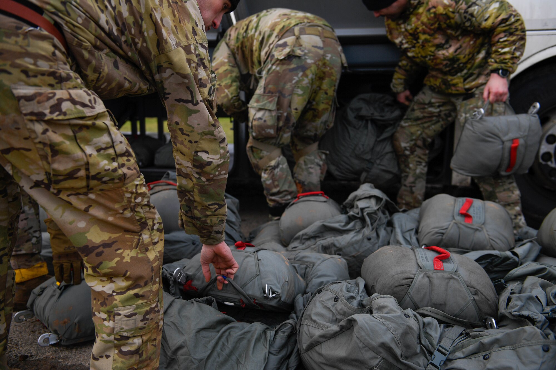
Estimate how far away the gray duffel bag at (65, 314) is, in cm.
162.8
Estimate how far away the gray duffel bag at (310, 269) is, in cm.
181.1
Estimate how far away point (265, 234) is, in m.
2.371
